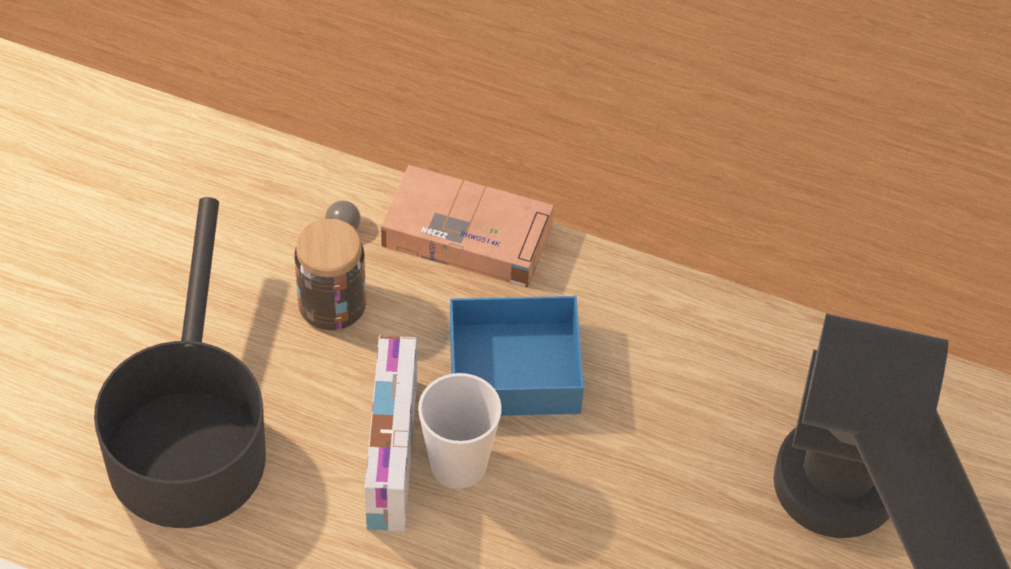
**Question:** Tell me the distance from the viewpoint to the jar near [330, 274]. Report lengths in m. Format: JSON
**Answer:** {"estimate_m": 2.48}

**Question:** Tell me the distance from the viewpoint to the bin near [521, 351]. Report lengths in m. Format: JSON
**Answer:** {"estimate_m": 2.55}

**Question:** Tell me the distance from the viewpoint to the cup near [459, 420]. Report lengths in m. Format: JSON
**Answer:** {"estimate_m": 2.46}

